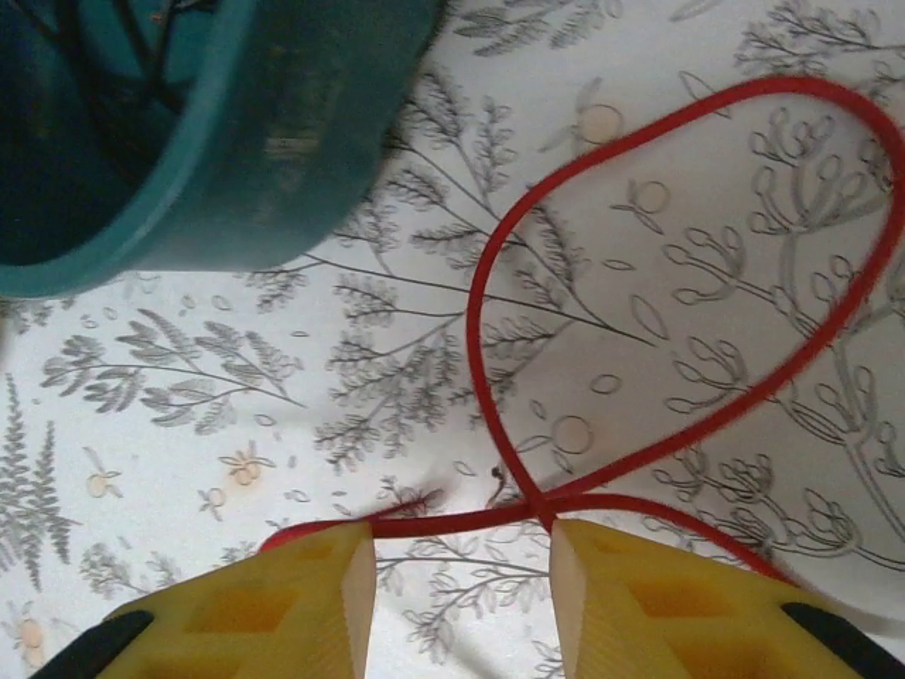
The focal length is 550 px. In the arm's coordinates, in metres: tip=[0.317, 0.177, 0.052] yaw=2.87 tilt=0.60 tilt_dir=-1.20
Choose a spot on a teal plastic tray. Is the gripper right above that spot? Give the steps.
Teal plastic tray: pixel (269, 156)
Where the gripper would land: (523, 496)
Gap right in the image ≈ -0.030 m
Gap up in the image ≈ 0.067 m
Image right, in the arm's axes = (cos(yaw), sin(yaw)) = (cos(2.87), sin(2.87)) = (-0.963, 0.268)
Image up, in the arm's axes = (-sin(yaw), cos(yaw)) = (-0.268, -0.963)
Move = gap right * image right + gap up * image up = -0.030 * (-0.963, 0.268) + 0.067 * (-0.268, -0.963) = (0.011, -0.073) m
New position = tip + move = (0.317, 0.177) + (0.011, -0.073) = (0.328, 0.104) m
Distance to move = sqrt(0.011^2 + (-0.073)^2) = 0.074 m
Lined up (within 0.02 m)? 0.074 >= 0.02, so no
